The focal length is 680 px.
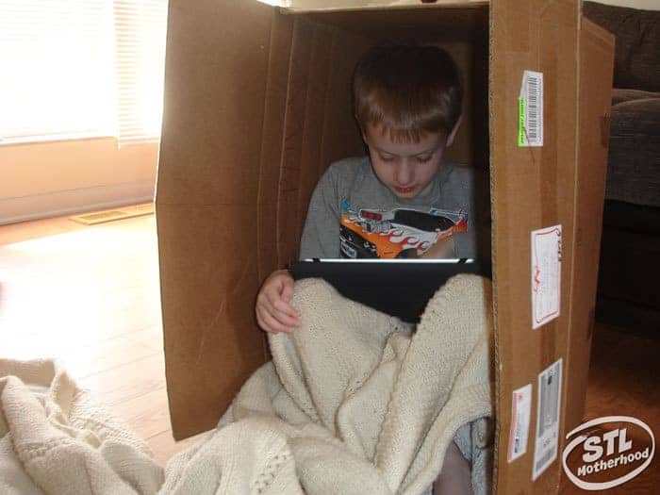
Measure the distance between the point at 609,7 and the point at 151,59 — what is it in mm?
1902

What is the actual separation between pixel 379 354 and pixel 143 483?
0.33 meters

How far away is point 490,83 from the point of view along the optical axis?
0.56 m

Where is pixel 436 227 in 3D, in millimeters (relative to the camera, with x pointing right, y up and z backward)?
(168, 31, -1073)

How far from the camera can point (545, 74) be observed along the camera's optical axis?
62cm

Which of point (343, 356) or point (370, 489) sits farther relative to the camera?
point (343, 356)

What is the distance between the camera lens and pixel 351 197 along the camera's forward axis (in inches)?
43.4

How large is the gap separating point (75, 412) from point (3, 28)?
2029 millimetres

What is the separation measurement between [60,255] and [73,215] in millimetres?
639

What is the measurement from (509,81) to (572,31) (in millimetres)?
145

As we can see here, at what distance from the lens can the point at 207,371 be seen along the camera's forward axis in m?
0.93

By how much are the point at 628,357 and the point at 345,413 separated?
708 millimetres

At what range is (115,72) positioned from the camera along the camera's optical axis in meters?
2.83

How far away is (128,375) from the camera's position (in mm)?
1213

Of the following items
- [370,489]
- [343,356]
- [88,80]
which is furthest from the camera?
[88,80]

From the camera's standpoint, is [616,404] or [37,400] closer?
[37,400]

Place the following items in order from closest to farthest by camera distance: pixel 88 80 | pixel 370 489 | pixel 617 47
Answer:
pixel 370 489
pixel 617 47
pixel 88 80

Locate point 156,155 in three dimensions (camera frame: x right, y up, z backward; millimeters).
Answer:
(-765, 406, -2977)

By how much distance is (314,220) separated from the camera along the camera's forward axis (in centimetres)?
106

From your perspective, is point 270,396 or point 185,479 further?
point 270,396

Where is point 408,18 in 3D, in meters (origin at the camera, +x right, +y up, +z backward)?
(0.10, 0.31, -0.90)

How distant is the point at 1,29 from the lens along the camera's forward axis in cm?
245

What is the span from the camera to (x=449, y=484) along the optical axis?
2.65ft
